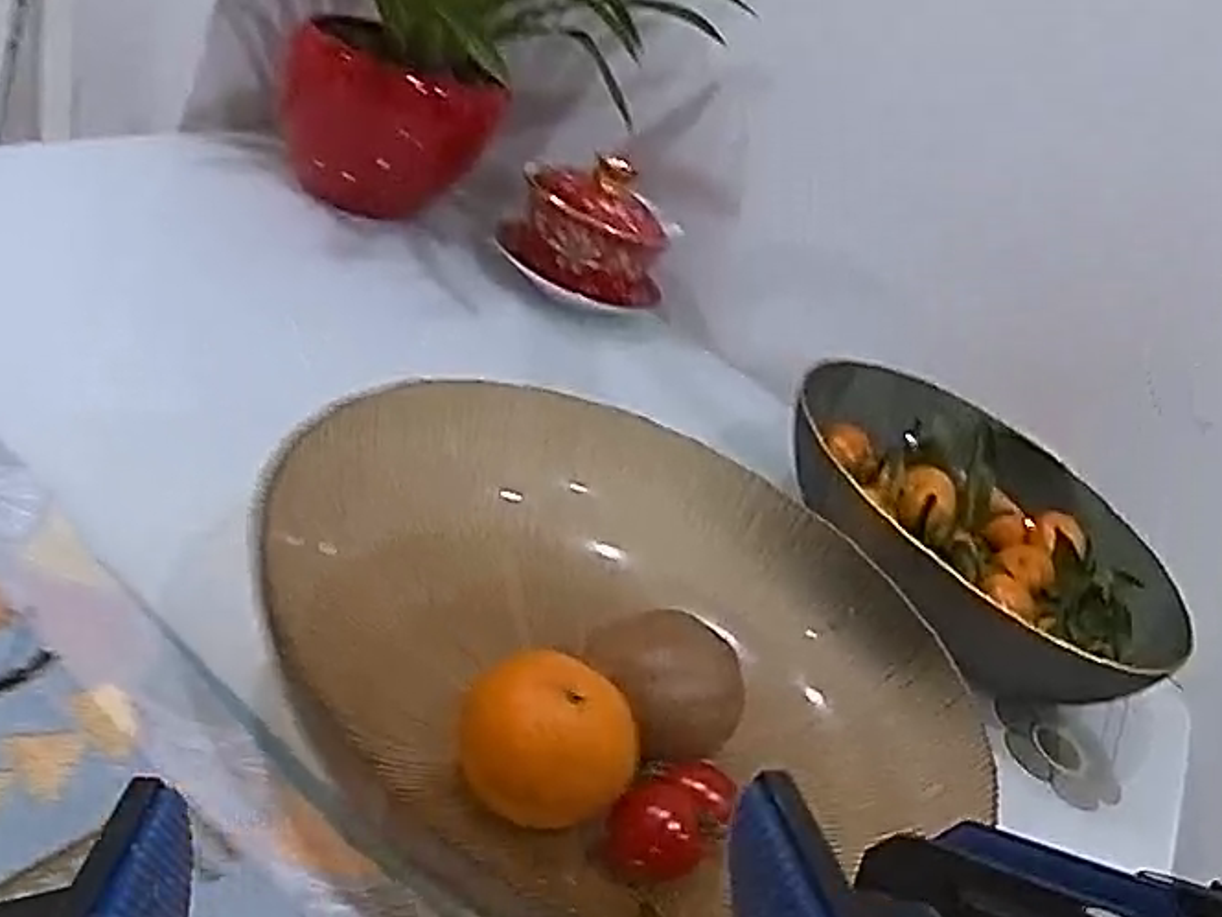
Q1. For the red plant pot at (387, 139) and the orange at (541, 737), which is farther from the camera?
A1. red plant pot

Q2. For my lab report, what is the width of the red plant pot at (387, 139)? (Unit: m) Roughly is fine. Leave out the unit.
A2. 0.14

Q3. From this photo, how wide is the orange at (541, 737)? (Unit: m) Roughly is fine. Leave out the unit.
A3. 0.06

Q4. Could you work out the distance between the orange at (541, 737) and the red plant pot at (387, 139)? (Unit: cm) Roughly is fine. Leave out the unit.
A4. 48

